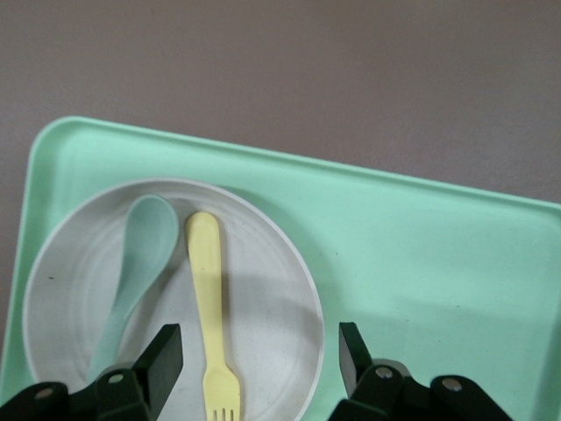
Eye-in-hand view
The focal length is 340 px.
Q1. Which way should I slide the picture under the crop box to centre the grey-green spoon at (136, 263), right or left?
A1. right

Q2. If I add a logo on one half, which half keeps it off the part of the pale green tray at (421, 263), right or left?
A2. left

